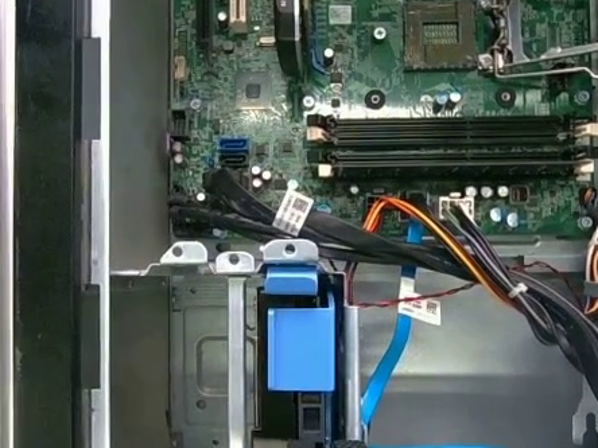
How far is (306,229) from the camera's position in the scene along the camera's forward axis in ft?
0.807

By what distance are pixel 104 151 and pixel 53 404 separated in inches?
3.06

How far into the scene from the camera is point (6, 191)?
34.1cm

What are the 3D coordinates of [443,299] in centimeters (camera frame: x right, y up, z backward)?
(8.8, -4.6, -32.3)

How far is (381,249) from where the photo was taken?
0.820 ft

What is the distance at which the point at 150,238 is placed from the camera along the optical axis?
0.256 m

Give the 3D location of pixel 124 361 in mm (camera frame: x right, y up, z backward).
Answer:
(-78, -62, -235)

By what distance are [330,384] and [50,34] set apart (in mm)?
137

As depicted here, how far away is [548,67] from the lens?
31.2 centimetres

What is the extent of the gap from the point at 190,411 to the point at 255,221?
13.8cm

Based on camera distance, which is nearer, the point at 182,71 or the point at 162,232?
the point at 162,232

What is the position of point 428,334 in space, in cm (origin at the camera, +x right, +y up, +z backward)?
(7.9, -6.7, -32.2)

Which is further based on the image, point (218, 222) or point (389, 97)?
point (389, 97)

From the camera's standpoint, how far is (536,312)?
248 mm

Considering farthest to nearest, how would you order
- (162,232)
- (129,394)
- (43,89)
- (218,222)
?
(162,232) → (218,222) → (129,394) → (43,89)

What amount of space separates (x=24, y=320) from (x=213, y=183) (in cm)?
13.3

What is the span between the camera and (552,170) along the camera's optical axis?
0.297 m

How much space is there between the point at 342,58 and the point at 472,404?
0.723ft

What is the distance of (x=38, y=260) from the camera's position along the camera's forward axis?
156 mm

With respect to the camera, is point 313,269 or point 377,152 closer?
point 313,269

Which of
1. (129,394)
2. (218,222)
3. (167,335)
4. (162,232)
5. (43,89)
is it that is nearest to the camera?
(43,89)

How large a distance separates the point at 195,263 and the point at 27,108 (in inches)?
2.69

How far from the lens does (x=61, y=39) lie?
162 millimetres
